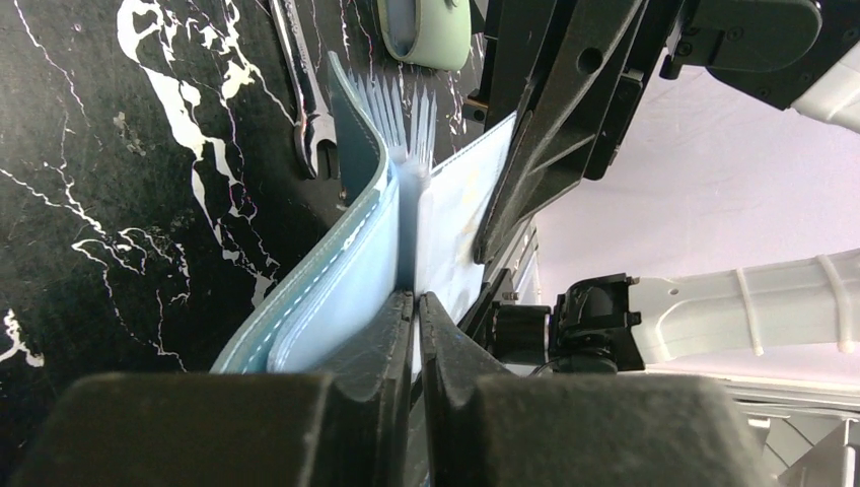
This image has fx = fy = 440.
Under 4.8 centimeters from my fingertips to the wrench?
No.
